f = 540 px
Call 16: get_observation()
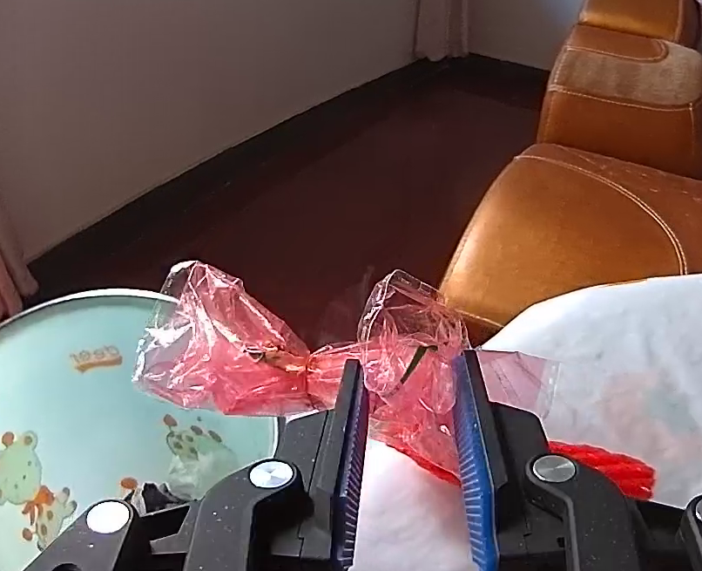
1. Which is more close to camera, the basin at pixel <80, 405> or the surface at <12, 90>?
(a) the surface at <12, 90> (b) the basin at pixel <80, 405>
b
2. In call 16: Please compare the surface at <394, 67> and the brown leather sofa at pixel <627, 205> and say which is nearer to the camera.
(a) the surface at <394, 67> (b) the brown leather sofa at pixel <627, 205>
b
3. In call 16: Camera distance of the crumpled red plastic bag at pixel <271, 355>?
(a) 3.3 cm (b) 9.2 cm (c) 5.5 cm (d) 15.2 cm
d
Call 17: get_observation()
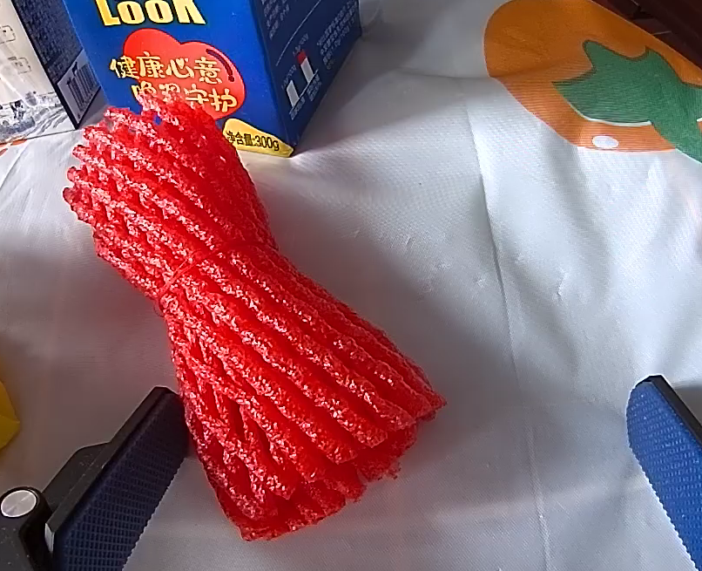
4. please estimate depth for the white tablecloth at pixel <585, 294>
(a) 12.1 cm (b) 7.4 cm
a
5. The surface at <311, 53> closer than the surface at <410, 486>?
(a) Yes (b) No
b
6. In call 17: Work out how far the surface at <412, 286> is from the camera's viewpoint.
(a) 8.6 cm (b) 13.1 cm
b
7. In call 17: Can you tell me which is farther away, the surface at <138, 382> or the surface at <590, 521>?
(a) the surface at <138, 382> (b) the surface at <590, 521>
a
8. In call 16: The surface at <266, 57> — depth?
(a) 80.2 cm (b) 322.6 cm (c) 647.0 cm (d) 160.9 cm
d
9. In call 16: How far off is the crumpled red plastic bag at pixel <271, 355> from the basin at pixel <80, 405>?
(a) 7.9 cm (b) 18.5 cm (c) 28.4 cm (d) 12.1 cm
c
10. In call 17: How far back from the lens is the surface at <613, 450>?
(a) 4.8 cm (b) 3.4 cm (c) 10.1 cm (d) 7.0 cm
c
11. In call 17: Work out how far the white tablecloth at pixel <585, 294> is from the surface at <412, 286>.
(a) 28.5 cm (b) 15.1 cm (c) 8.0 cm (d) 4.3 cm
d
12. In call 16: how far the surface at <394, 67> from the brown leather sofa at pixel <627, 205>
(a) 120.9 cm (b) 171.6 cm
b
